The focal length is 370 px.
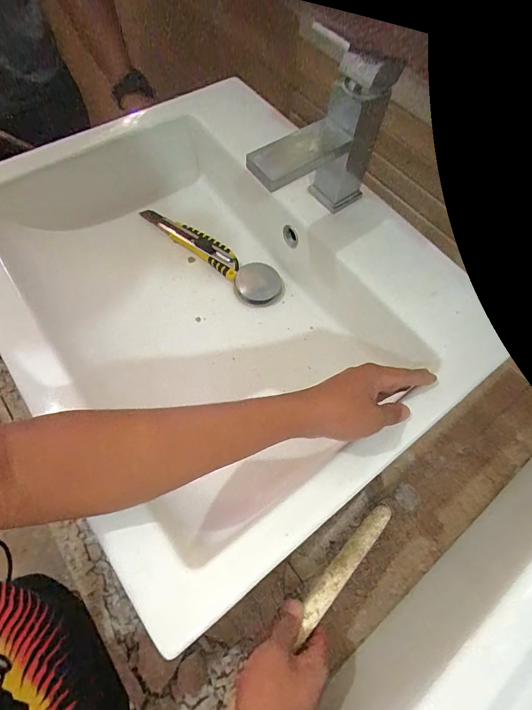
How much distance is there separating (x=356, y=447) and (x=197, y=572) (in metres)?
0.168

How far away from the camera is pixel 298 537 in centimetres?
29.8

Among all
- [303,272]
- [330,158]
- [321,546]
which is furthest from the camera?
[303,272]

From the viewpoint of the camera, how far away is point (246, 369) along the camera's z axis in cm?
48.1

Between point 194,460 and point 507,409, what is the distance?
1.597 ft

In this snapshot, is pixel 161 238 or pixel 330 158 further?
pixel 161 238

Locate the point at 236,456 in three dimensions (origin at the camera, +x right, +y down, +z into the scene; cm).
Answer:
(-2.4, 8.3, 29.8)

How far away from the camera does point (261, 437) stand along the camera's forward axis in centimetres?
29.5

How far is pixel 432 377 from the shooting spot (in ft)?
1.195

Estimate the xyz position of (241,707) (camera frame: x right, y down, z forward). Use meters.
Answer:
(-0.018, 0.263, 0.274)

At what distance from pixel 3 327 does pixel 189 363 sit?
196 millimetres

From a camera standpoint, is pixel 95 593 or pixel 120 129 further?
pixel 120 129

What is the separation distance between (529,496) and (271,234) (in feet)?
1.492

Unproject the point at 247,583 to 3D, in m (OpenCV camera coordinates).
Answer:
(-0.015, 0.177, 0.284)

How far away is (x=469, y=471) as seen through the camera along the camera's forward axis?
490 millimetres

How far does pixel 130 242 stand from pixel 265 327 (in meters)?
0.241

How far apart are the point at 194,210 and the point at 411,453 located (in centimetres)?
49.4

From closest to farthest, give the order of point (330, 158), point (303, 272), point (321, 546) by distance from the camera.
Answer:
point (330, 158) < point (321, 546) < point (303, 272)

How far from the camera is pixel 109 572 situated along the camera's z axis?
1.344 feet

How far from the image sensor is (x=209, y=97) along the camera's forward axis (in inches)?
22.84

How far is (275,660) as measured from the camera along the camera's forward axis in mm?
294

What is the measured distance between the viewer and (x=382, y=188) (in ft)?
1.599

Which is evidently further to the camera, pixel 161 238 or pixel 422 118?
pixel 161 238
